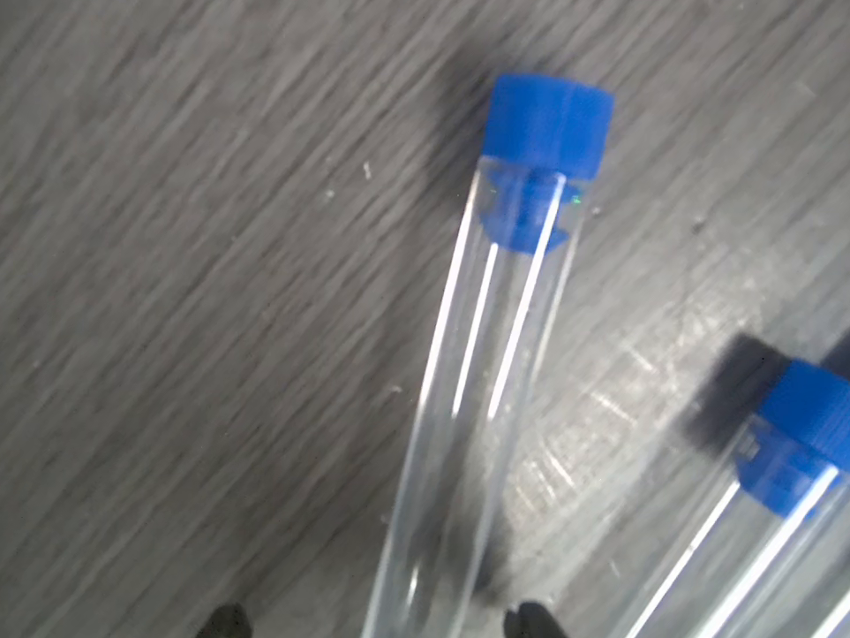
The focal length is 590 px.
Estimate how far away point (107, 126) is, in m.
0.082
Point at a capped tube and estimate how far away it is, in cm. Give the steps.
Location: (459, 418)
Edge pixels: (404, 458), (508, 484)
Size in the image = sqrt((508 - 404)**2 + (484 - 458)**2) = 107 px
Real size ~ 1.8 cm
Depth = focal length * real size / size in the image = 590 * 1.8 / 107 = 9.9 cm
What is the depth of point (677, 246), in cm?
8.9
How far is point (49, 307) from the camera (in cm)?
8.7
